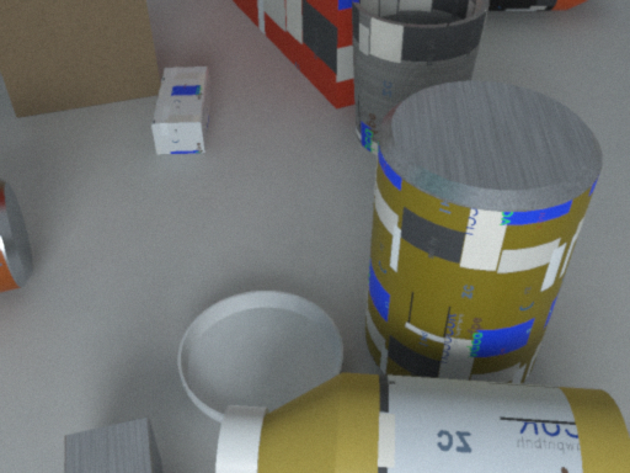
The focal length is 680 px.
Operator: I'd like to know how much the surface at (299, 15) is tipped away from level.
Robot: 90 deg.
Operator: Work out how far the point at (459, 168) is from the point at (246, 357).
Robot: 0.131 m.
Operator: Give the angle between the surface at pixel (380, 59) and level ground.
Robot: 87 deg.
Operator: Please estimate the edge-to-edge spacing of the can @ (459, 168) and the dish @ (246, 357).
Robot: 0.011 m.
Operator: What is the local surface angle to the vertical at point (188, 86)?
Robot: 90 deg.
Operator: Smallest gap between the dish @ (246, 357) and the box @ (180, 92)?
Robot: 0.130 m.
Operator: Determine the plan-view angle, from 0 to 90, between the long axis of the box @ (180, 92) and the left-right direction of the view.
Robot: 87 deg.
